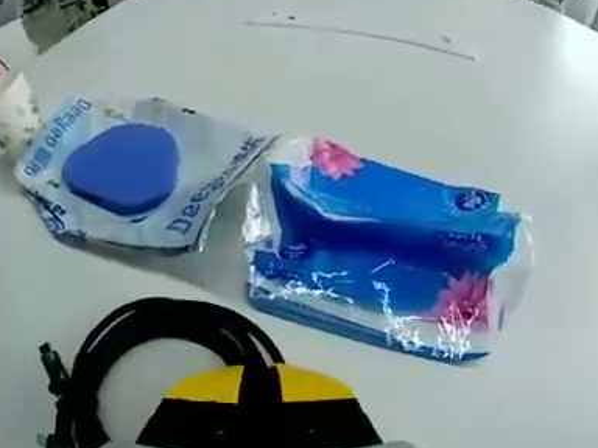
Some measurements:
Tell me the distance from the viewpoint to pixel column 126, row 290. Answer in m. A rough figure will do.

Somewhere near 0.16 metres.

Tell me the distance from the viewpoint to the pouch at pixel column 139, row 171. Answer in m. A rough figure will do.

Somewhere near 0.20 metres.

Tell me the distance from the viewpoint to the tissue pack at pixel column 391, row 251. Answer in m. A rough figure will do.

Somewhere near 0.15 metres.

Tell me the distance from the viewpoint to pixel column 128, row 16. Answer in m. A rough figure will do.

Somewhere near 0.48 metres.

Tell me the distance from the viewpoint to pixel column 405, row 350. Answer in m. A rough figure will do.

Somewhere near 0.14 metres.

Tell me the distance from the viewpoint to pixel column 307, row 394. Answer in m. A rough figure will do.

Somewhere near 0.08 metres.

